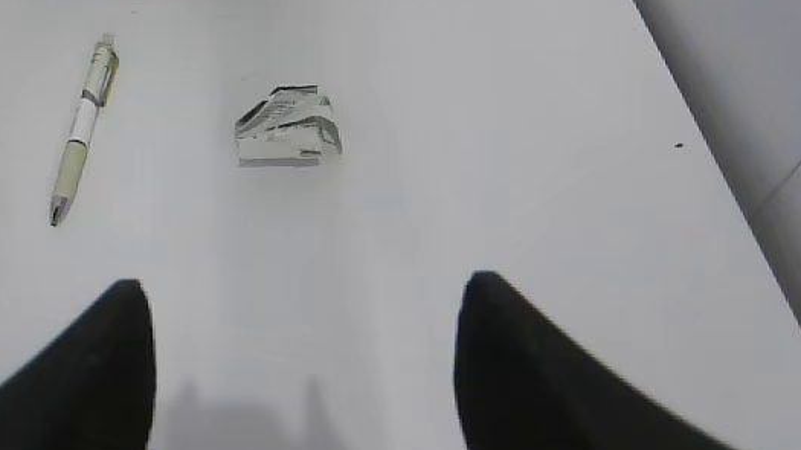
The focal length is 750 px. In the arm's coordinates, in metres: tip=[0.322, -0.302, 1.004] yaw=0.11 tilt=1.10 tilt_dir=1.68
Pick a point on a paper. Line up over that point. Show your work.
Paper: pixel (287, 128)
Spot straight below the gripper: below the picture
Offset right in the picture: about -0.009 m
Offset up in the picture: about 0.232 m
Picture right, in the arm's axes = (cos(yaw), sin(yaw)) = (cos(0.11), sin(0.11)) = (0.994, 0.110)
Picture up, in the arm's axes = (-sin(yaw), cos(yaw)) = (-0.110, 0.994)
Move = offset right * picture right + offset up * picture up = -0.009 * (0.994, 0.110) + 0.232 * (-0.110, 0.994) = (-0.034, 0.230) m
Goal = tip + move = (0.322, -0.302) + (-0.034, 0.230) = (0.288, -0.072) m
Distance to move = sqrt((-0.034)^2 + 0.230^2) = 0.232 m
Lined up before the move (within 0.02 m)? 0.232 >= 0.02, so no
